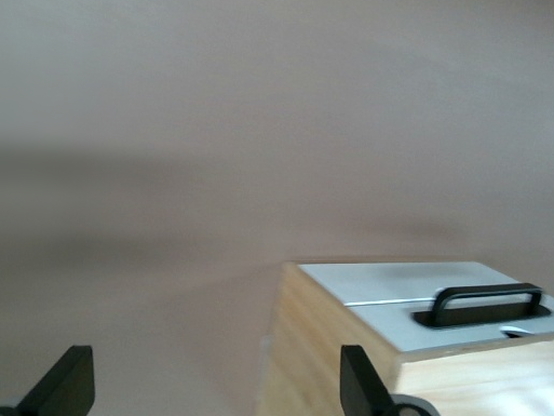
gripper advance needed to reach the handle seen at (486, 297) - 257 mm
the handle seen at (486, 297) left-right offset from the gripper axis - 258 mm to the right
